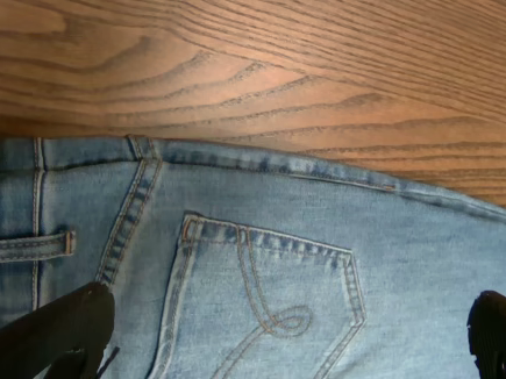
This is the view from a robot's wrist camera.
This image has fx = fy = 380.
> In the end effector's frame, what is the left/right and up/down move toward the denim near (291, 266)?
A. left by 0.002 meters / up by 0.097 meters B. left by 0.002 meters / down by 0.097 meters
B.
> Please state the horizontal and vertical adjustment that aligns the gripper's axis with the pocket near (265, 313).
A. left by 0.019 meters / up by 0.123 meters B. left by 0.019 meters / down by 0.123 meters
B.
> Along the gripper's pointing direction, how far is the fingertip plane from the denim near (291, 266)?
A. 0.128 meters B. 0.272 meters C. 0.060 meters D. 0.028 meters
A.
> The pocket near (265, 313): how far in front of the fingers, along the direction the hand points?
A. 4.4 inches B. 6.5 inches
A.
